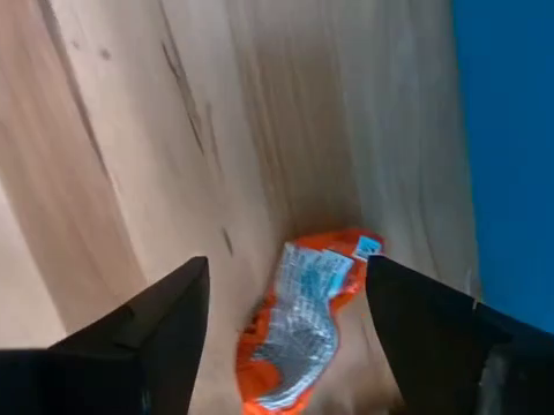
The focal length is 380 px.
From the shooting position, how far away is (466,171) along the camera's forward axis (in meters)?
0.128

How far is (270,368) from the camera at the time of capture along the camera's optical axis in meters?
0.131

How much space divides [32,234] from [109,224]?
1.32 inches

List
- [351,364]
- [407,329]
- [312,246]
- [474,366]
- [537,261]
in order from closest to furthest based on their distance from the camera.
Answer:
[474,366] → [407,329] → [537,261] → [312,246] → [351,364]

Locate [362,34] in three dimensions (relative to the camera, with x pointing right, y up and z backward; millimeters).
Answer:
(27, 54, -117)

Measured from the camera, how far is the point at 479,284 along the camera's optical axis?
13.9 centimetres

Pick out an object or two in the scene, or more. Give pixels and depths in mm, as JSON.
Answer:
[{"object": "orange-and-silver candy", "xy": [299, 314], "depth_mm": 127}]

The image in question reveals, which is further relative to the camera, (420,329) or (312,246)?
(312,246)

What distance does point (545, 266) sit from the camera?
4.03 inches

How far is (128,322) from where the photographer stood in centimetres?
6.5

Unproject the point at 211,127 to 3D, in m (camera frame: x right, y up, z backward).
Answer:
(-0.023, 0.028, -0.128)

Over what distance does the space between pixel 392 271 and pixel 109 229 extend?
0.345 ft

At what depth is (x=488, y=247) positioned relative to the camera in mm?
128

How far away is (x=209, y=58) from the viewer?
0.399 ft

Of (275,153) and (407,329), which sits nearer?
(407,329)

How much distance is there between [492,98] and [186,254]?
0.112m

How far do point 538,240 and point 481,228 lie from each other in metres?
0.028

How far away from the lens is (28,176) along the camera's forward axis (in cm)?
13.7
